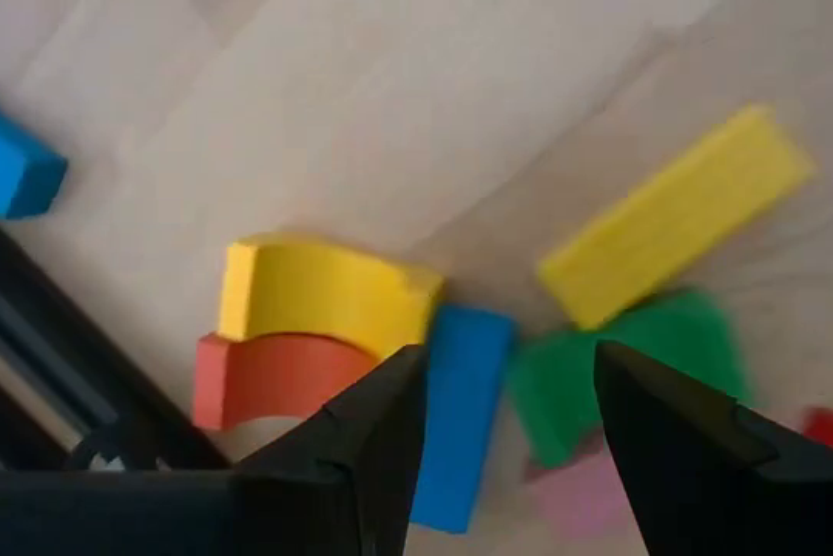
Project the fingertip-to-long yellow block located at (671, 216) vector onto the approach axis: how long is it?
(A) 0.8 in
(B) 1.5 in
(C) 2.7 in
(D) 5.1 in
B
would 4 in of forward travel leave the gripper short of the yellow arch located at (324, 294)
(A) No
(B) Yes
A
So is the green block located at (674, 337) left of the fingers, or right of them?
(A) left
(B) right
B
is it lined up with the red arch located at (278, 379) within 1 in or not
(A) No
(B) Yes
A
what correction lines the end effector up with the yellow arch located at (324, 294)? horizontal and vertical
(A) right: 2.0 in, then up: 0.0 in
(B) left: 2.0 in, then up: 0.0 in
B
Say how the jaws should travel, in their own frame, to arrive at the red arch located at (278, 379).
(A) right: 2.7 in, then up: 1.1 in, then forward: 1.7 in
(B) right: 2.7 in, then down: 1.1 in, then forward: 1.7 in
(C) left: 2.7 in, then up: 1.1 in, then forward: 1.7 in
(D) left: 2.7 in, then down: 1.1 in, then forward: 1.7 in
D
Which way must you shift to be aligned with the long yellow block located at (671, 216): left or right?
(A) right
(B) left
A
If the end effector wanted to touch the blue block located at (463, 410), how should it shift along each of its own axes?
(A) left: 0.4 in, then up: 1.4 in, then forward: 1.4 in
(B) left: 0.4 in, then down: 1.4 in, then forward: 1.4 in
B
